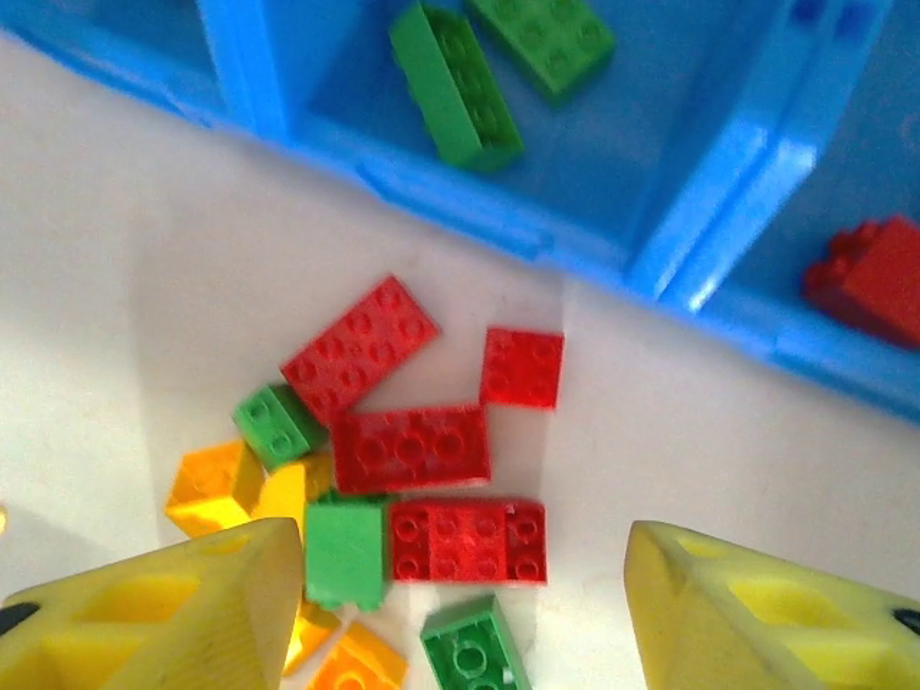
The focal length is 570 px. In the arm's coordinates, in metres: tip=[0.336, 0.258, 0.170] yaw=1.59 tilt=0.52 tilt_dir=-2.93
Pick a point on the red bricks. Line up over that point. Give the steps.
Red bricks: at (467, 539)
Spot straight below the gripper: (501, 439)
Offset right in the picture ≈ -0.012 m
Offset up in the picture ≈ -0.039 m
Picture right, in the arm's axes = (cos(yaw), sin(yaw)) = (cos(1.59), sin(1.59)) = (-0.019, 1.000)
Picture up, in the arm's axes = (-sin(yaw), cos(yaw)) = (-1.000, -0.019)
Move = offset right · picture right + offset up · picture up = -0.012 · (-0.019, 1.000) + (-0.039) · (-1.000, -0.019) = (0.039, -0.011) m
New position = tip + move = (0.336, 0.258) + (0.039, -0.011) = (0.375, 0.247) m
Length of the move = √(0.039² + (-0.011)²) = 0.041 m
Lined up already (within 0.02 m)? 0.041 ≥ 0.02, so no
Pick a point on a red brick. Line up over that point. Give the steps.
Red brick: at (870, 281)
Spot straight below the gripper: (501, 439)
Offset right in the picture ≈ 0.131 m
Offset up in the picture ≈ 0.062 m
Picture right, in the arm's axes = (cos(yaw), sin(yaw)) = (cos(1.59), sin(1.59)) = (-0.019, 1.000)
Picture up, in the arm's axes = (-sin(yaw), cos(yaw)) = (-1.000, -0.019)
Move = offset right · picture right + offset up · picture up = 0.131 · (-0.019, 1.000) + 0.062 · (-1.000, -0.019) = (-0.064, 0.130) m
New position = tip + move = (0.336, 0.258) + (-0.064, 0.130) = (0.272, 0.388) m
Length of the move = √((-0.064)² + 0.130²) = 0.145 m
Lined up already (within 0.02 m)? 0.145 ≥ 0.02, so no
